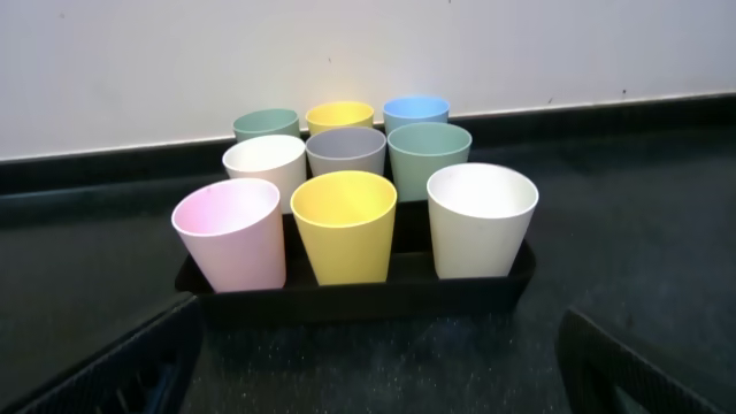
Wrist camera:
From the camera, how far is the spot at column 529, row 235?
Answer: Maybe 35.0cm.
camera to the spot at column 714, row 280 distance pls
Answer: It's 28.9cm away.
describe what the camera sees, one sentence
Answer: Nine plain cups in pink, yellow, white, grey, green and blue stand in three rows with a black tray on a dark surface by a pale wall, with dark gripper fingers at the lower corners.
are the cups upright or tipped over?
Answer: all upright
How far does the black tray at column 358, row 296 lie from the point of view of this shot?
Answer: It's about 26.8cm away.
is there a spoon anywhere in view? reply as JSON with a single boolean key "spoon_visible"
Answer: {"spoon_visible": false}
